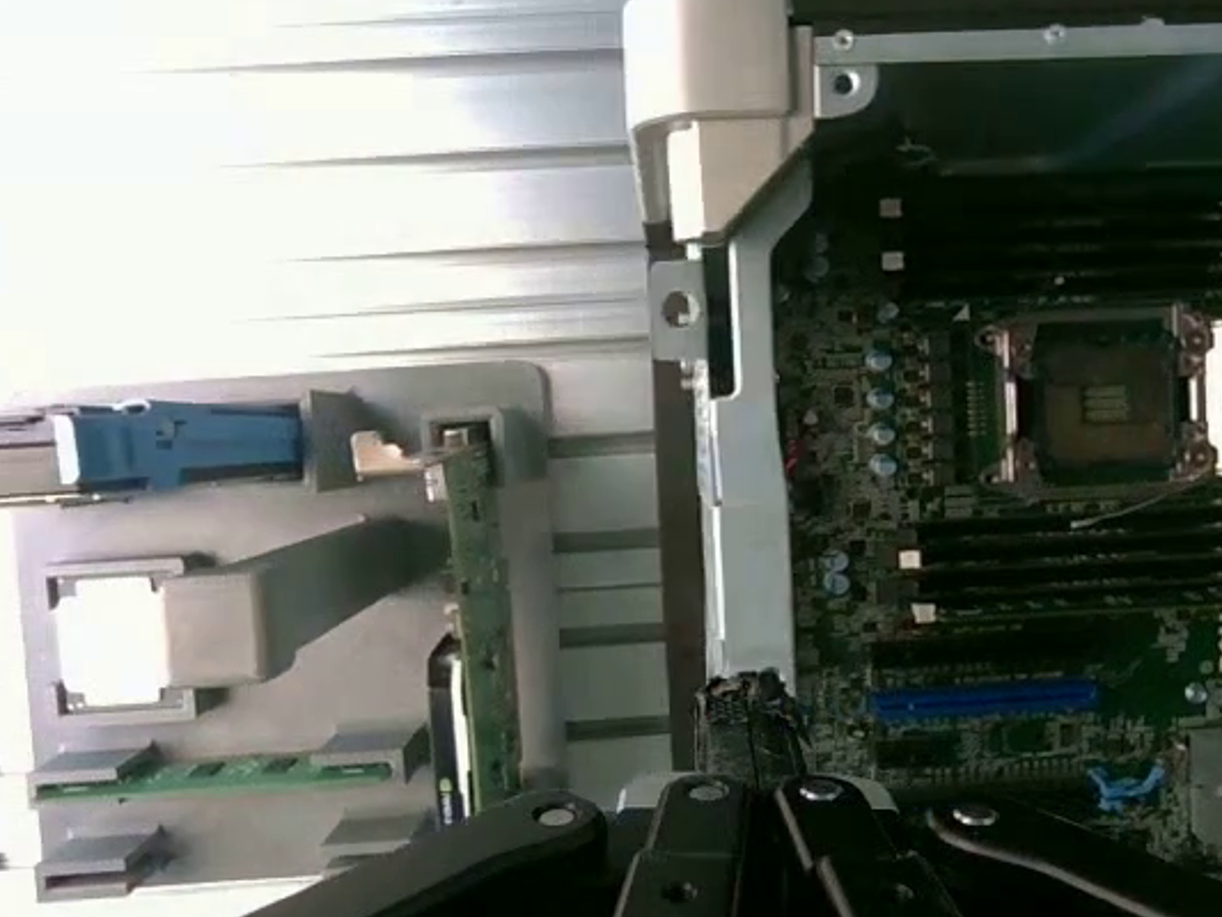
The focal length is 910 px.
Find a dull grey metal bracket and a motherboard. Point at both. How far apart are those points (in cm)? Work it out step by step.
Dull grey metal bracket: at (88, 865), depth ~ 34.6 cm
Motherboard: at (1110, 434), depth ~ 36.1 cm
Offset in the image plane ~ 43.5 cm
Depth offset = 36.1 - 34.6 = 1.5 cm
Total distance = sqrt(offset in the image plane**2 + depth offset**2) = sqrt(43.5**2 + 1.5**2) = 43.5 cm
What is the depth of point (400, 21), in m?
0.367
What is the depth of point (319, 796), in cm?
37.0
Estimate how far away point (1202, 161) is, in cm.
35.2
